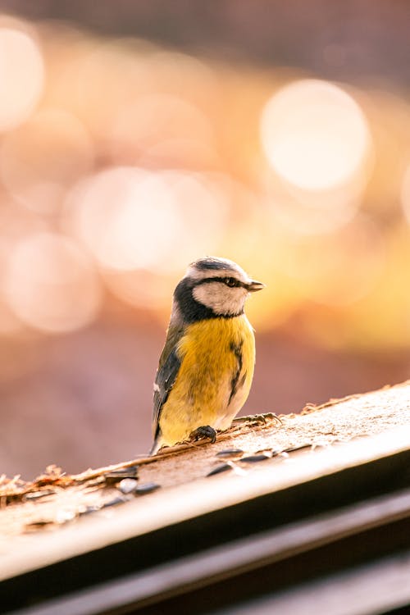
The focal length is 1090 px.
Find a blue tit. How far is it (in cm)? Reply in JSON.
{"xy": [204, 353], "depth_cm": 46.6}
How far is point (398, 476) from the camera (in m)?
0.310
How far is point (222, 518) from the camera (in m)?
0.300
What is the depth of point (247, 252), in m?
0.690
